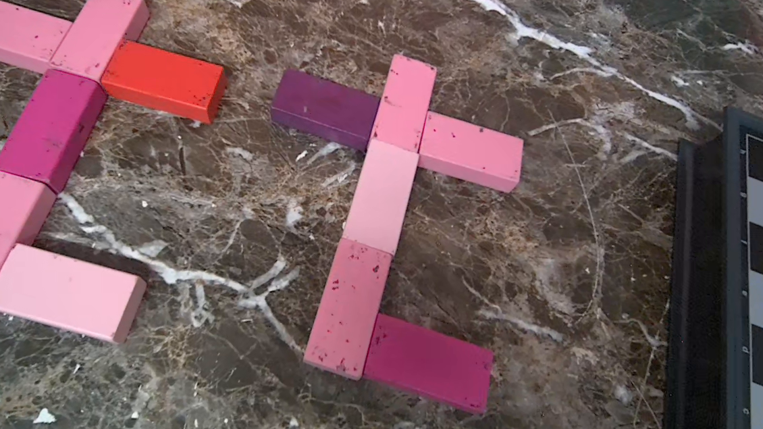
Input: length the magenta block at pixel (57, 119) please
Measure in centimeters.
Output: 5.8 centimeters
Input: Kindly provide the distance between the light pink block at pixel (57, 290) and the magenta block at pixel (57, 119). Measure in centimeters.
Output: 8.7 centimeters
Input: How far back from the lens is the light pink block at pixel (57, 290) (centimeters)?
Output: 21.0 centimeters
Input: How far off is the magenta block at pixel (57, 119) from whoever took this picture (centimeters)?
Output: 24.0 centimeters
